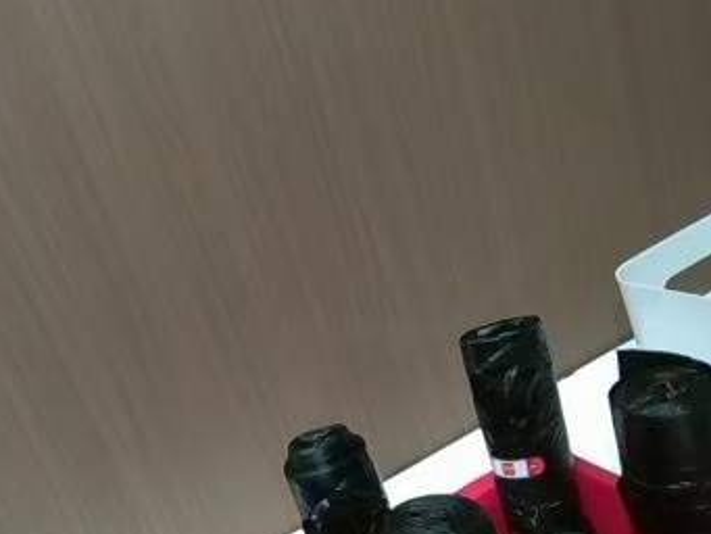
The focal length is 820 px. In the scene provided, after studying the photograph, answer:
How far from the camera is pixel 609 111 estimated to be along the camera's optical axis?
2.291 feet

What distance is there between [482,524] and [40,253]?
338 millimetres

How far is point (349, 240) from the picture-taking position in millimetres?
607

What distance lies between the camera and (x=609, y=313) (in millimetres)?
734

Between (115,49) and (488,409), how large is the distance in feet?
1.038

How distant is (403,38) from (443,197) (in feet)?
0.398

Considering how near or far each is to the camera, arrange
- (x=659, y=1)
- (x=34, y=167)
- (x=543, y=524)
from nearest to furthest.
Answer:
(x=543, y=524) < (x=34, y=167) < (x=659, y=1)

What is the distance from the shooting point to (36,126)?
1.647 feet

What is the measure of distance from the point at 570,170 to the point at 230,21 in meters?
0.308

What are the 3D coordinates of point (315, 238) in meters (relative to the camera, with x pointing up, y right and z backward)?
(0.020, -0.029, -0.596)

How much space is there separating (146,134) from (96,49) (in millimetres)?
59

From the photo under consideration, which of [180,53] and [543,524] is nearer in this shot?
[543,524]

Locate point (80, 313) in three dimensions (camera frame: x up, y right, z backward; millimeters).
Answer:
(-30, -178, -528)

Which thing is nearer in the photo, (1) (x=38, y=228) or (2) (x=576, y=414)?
(1) (x=38, y=228)

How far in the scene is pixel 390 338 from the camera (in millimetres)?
636

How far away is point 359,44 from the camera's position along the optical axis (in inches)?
23.23

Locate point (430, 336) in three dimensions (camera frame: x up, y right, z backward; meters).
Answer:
(-0.056, 0.059, -0.652)

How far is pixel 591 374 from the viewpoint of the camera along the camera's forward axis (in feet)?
2.339

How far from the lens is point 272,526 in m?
0.612

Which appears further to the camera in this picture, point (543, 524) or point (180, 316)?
point (180, 316)

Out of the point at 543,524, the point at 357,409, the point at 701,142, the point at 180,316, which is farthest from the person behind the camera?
the point at 701,142

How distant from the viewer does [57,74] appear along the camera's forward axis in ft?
1.653

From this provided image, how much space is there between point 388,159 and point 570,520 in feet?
0.947
